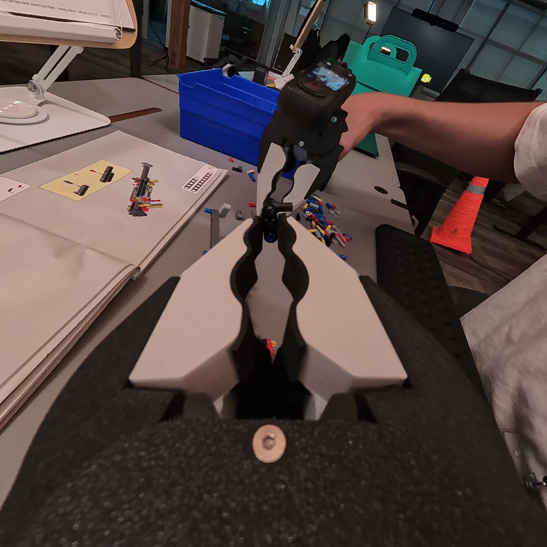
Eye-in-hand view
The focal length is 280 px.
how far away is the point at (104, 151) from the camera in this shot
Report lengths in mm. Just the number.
384
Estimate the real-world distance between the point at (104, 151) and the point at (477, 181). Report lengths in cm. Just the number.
236.3
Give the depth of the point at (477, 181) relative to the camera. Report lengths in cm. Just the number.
193.1
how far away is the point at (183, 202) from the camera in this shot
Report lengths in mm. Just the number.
355
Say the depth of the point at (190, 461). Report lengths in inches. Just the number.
2.0
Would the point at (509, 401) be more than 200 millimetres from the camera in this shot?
Yep.
